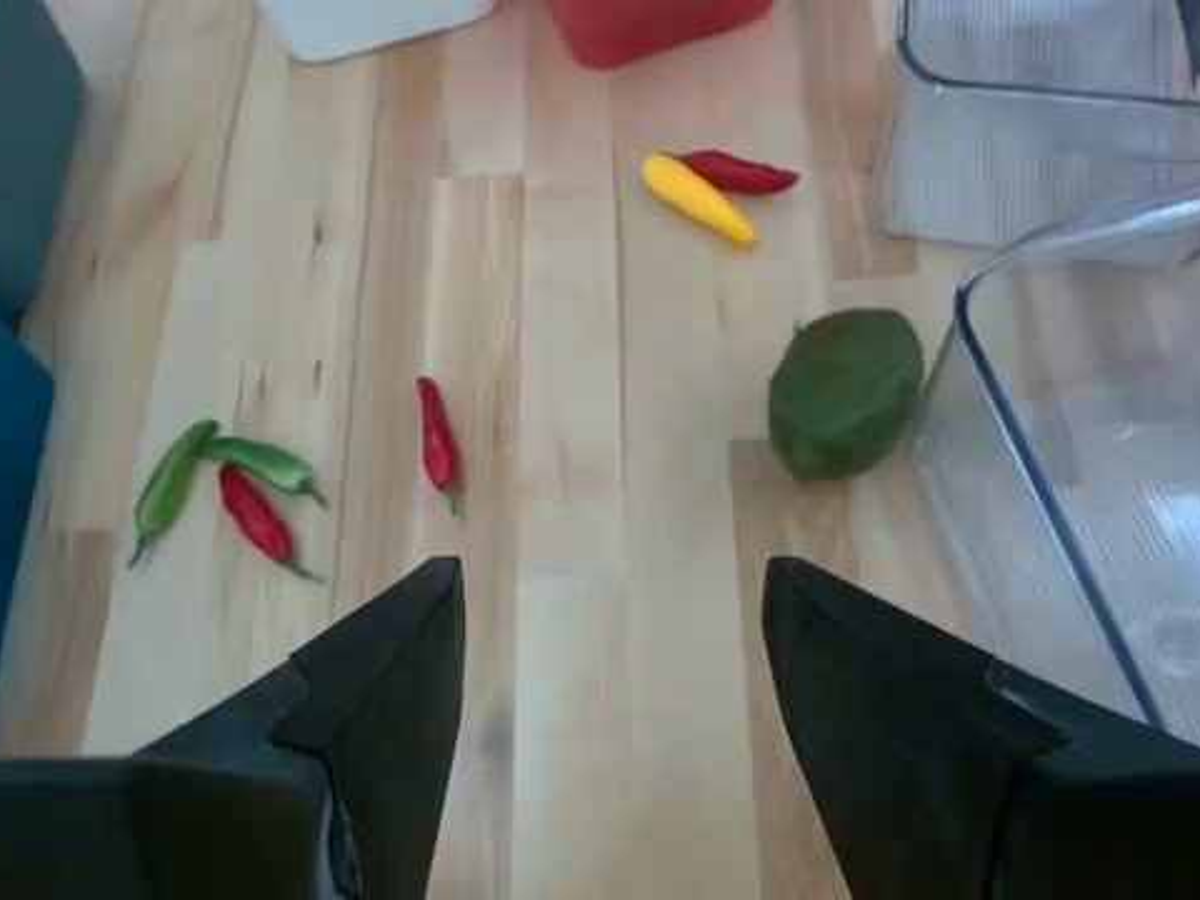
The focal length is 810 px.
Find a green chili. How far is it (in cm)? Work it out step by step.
Pixel: (168, 486)
Opposite edges: (129, 566), (201, 421)
Span in the image = sqrt((201 - 129)**2 + (566 - 421)**2) = 162 px
Real span ~ 7.0 cm
Distance from the camera = focal length * real span / span in the image = 810 * 7.0 / 162 = 35.0 cm
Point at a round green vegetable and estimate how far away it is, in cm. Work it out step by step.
Pixel: (846, 383)
Opposite edges: (768, 395), (918, 395)
Span in the image = 918 - 768 = 150 px
Real span ~ 5.3 cm
Distance from the camera = focal length * real span / span in the image = 810 * 5.3 / 150 = 28.6 cm
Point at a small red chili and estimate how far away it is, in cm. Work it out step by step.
Pixel: (263, 526)
Opposite edges: (220, 468), (298, 575)
Span in the image = sqrt((298 - 220)**2 + (575 - 468)**2) = 132 px
Real span ~ 5.9 cm
Distance from the camera = focal length * real span / span in the image = 810 * 5.9 / 132 = 36.2 cm
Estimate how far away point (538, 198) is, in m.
0.393
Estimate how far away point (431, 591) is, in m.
0.094
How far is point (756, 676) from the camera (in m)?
0.305
